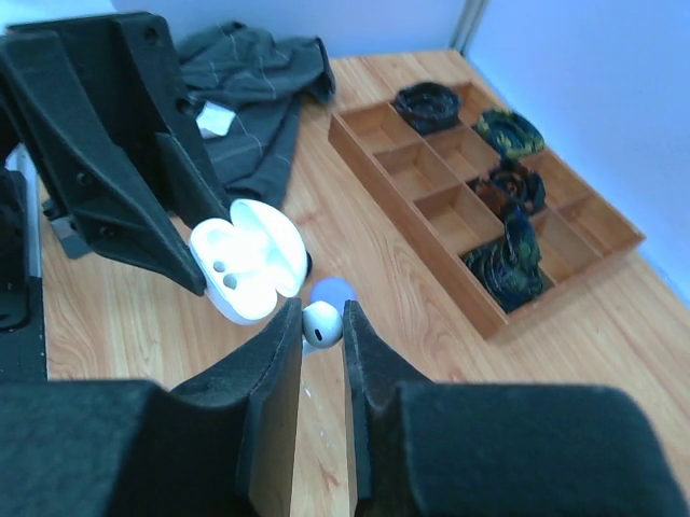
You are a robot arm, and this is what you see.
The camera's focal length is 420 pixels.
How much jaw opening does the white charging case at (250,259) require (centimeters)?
~4.5 cm

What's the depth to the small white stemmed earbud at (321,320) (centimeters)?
~14.3 cm

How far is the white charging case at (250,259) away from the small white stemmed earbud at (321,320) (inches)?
~2.2 in

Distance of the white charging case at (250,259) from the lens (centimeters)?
~18.3 cm

